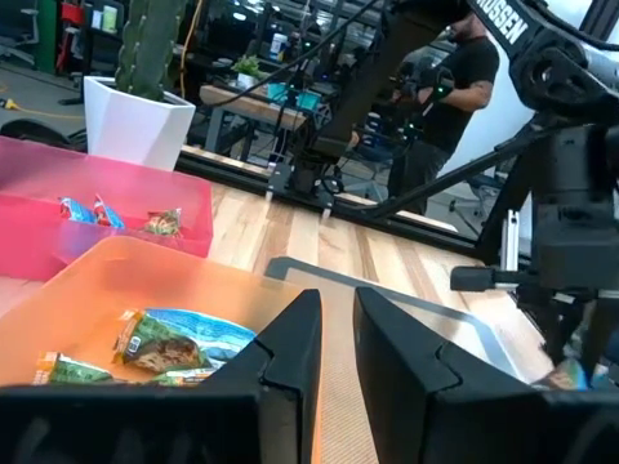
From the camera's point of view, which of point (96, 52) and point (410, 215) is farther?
point (96, 52)

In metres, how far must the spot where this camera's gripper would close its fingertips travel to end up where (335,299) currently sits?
0.39

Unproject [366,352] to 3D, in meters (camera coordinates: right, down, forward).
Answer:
(0.012, 0.025, 0.088)

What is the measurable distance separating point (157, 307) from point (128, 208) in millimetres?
212

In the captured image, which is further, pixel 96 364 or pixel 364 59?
pixel 364 59

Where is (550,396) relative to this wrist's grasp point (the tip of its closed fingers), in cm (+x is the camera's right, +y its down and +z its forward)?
(1.2, -0.6, -7.4)

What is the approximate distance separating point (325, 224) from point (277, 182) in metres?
0.13

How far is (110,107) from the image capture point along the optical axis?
527mm

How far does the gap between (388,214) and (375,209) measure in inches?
1.05

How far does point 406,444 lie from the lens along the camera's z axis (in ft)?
0.22

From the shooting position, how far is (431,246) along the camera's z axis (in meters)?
0.79

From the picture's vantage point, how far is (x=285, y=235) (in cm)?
63.3

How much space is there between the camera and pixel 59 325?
27.3 cm

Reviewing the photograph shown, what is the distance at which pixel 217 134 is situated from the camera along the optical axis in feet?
7.73

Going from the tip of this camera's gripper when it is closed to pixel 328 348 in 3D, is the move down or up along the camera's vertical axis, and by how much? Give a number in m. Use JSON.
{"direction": "down", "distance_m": 0.092}

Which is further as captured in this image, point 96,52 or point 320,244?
point 96,52

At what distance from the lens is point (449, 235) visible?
0.83 meters

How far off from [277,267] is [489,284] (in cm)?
26.0

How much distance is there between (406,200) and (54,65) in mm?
5820

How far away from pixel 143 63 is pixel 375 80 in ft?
1.04

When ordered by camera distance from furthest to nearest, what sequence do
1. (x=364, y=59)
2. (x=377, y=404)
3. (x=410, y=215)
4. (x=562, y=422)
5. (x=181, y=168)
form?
(x=410, y=215) > (x=181, y=168) > (x=364, y=59) > (x=377, y=404) > (x=562, y=422)

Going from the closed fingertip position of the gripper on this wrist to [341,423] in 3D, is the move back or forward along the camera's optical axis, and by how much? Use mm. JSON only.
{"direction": "forward", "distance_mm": 209}

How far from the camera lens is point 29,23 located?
497.9 centimetres

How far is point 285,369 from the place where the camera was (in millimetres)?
64

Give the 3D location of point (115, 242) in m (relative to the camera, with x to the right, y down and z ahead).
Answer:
(-0.158, 0.009, 0.336)

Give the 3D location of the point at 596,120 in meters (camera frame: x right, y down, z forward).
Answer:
(0.224, -0.087, 0.327)

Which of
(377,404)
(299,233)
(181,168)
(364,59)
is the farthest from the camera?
(181,168)
